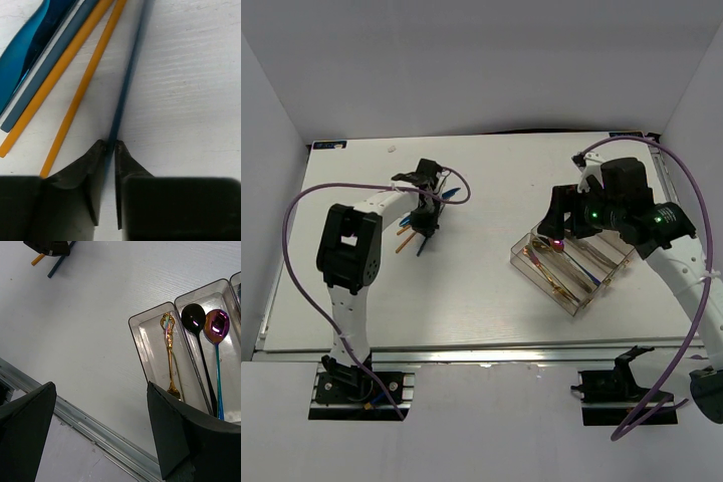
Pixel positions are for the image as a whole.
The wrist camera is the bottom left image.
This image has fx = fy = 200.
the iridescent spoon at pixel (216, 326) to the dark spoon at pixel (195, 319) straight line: 3.4 cm.
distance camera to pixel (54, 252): 38.2 cm.
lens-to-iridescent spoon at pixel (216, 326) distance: 33.0 cm.
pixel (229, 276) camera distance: 34.1 cm.
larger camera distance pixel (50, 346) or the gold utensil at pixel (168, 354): Pixel (50, 346).
